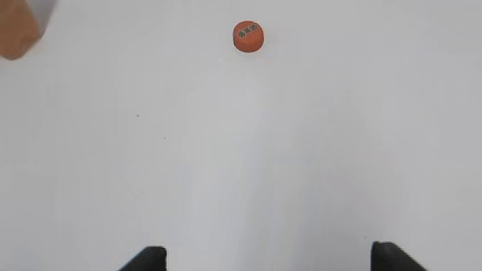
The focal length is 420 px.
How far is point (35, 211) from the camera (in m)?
0.33
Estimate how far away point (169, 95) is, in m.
0.38
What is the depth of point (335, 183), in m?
0.35
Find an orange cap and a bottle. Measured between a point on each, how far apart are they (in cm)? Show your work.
Orange cap: at (248, 32), depth ≈ 39.7 cm
Bottle: at (20, 27), depth ≈ 37.1 cm
Gap across the image ≈ 19.9 cm
Depth gap = 39.7 - 37.1 = 2.6 cm
Straight-line distance = √(gap across the image² + depth gap²) = √(19.9² + 2.6²) = 20.1 cm
